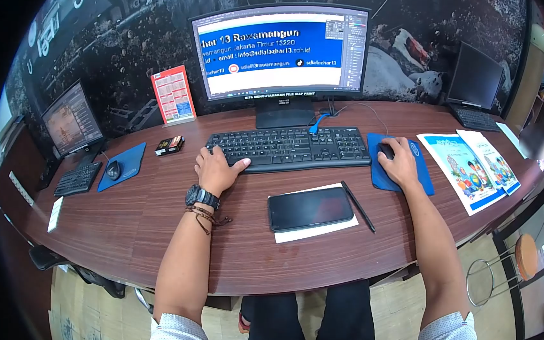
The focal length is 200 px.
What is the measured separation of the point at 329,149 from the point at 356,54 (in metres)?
0.302

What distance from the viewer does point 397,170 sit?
1.203ft

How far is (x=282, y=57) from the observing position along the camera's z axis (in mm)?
488

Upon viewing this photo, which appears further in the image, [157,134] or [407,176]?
[157,134]

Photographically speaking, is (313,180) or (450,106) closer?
(313,180)

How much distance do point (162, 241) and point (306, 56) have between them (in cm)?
59.3

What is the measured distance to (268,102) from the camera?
27.49 inches

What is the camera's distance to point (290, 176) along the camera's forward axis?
1.458 ft

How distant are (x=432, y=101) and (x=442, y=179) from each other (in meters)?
0.590

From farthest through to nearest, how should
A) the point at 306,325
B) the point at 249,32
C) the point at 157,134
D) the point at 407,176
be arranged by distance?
the point at 306,325 > the point at 157,134 > the point at 249,32 > the point at 407,176

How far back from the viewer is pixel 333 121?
58.1cm

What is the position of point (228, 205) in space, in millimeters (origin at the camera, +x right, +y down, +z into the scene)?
(-95, 75, 416)

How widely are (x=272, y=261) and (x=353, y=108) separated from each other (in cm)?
55.5

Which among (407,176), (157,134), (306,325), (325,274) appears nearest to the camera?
(325,274)

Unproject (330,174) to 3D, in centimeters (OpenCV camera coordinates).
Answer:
(13.2, 1.0, 43.4)

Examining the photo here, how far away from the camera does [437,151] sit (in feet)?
1.472

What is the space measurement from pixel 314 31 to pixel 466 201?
2.028 ft

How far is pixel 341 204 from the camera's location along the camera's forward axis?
14.64 inches

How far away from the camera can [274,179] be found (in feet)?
1.466

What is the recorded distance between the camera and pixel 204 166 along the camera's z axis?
1.337 ft

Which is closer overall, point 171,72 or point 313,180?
point 313,180

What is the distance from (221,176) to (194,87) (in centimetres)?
45.8

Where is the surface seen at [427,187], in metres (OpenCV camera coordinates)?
(0.379, 0.041, 0.371)
